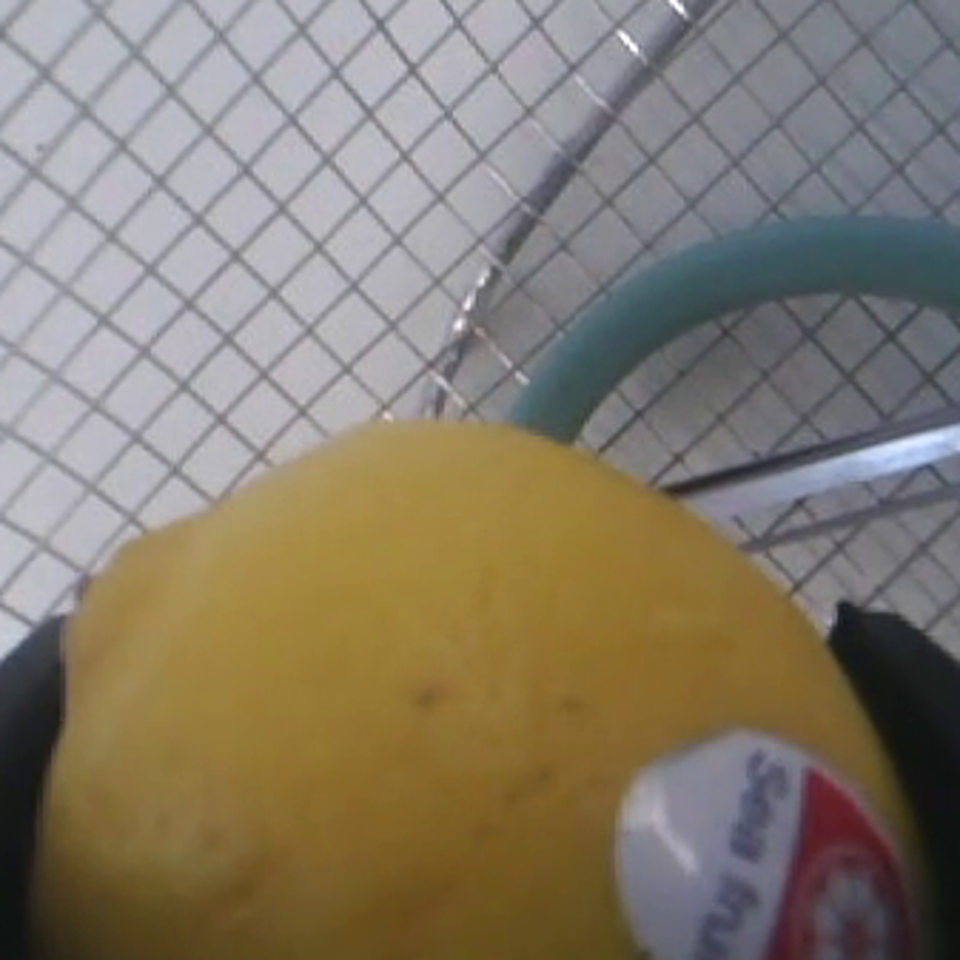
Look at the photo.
How far from the tips of my gripper is the lemon at pixel (462,759)?
A. 4.3cm B. 9.2cm
A
